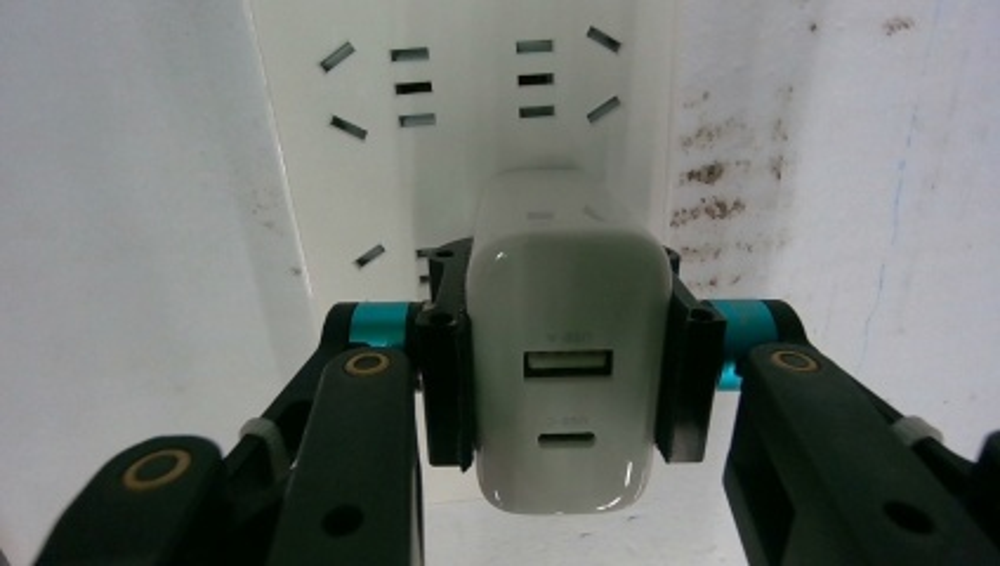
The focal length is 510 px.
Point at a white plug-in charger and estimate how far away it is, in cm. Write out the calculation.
Position in the image: (567, 277)
Endpoints: (475, 341), (661, 341)
Size in the image = 661 - 475 = 186 px
Physical size ≈ 3.0 cm
Distance from the camera = focal length * physical size / size in the image = 510 * 3.0 / 186 = 8.2 cm
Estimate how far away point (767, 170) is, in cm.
14.6
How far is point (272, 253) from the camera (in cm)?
14.3
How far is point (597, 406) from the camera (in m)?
0.085
